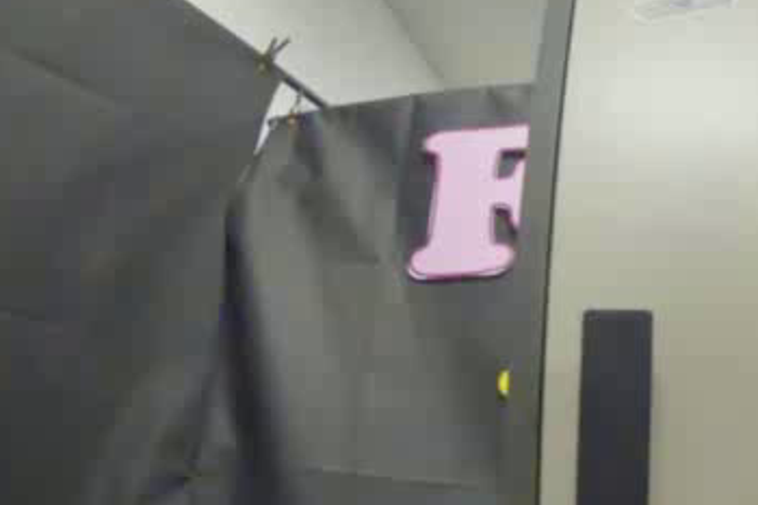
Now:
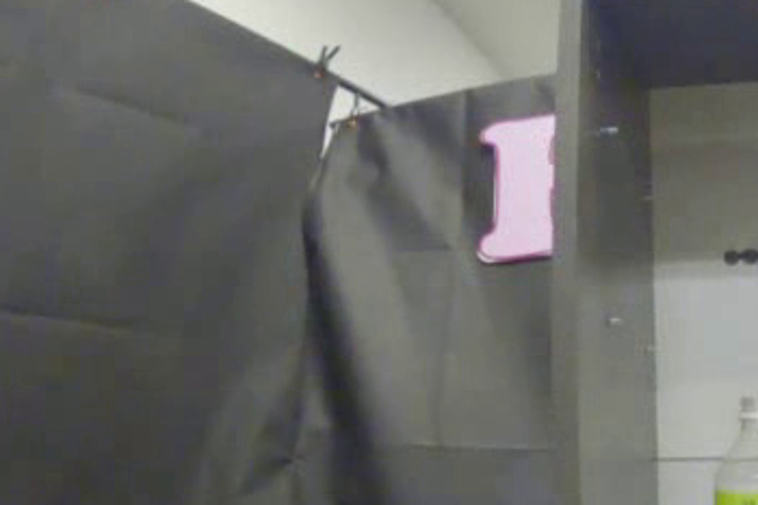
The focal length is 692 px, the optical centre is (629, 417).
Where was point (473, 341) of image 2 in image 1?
[396, 363]
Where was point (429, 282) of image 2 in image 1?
[354, 297]
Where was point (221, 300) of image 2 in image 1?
[135, 297]
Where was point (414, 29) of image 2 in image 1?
[363, 29]
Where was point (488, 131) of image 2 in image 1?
[432, 139]
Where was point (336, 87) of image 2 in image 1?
[279, 82]
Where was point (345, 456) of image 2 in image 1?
[249, 474]
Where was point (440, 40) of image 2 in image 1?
[387, 43]
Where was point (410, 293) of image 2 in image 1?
[332, 307]
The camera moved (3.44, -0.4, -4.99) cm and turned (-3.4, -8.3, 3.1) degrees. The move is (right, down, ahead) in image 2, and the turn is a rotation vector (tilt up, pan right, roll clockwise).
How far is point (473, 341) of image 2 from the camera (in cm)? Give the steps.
In image 1: (396, 363)
Lens distortion: too large to triangulate
Estimated depth ≈ 110.9 cm
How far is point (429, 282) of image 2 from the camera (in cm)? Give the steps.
In image 1: (354, 297)
Lens distortion: too large to triangulate
Estimated depth ≈ 115.1 cm
